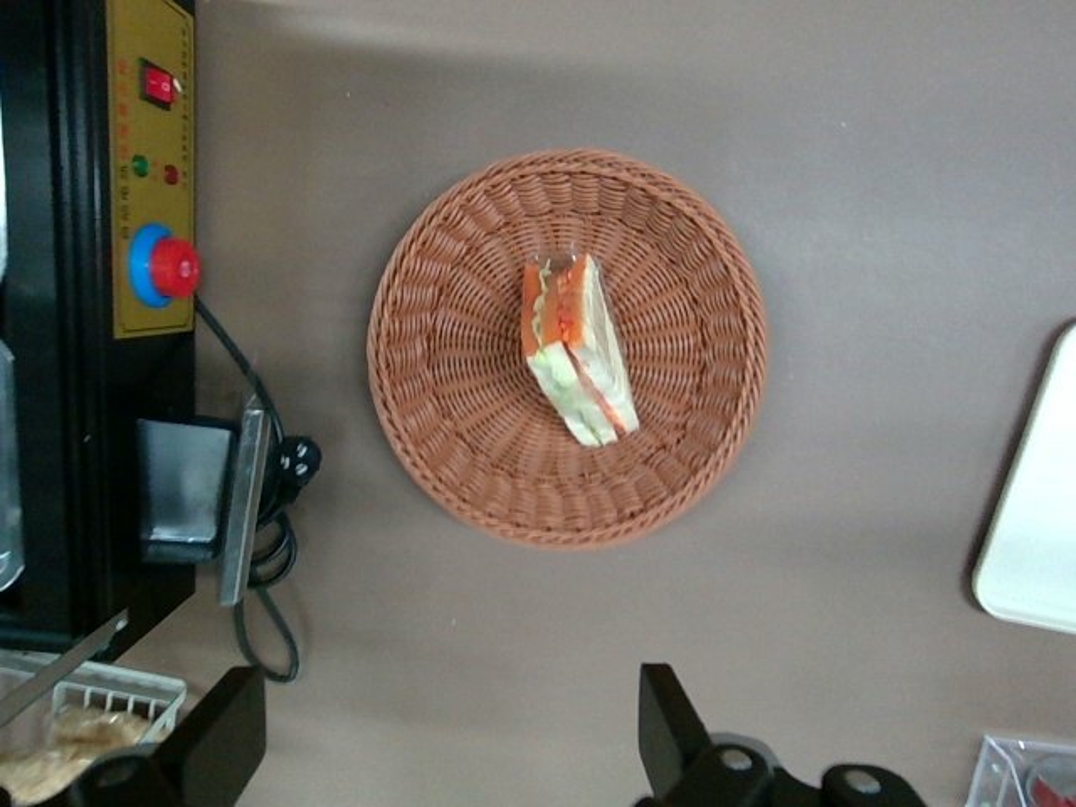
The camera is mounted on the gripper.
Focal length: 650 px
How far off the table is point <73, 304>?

5.2 inches

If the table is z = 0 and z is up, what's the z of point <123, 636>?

4.3 inches

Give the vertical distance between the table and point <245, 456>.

3.1 inches

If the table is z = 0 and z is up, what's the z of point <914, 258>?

0.0 inches

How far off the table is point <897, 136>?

0.0 inches

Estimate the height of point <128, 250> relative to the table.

3.9 inches

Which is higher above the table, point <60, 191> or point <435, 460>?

point <60, 191>

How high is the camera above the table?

20.9 inches

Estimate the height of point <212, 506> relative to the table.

2.6 inches

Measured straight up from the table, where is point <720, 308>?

1.2 inches

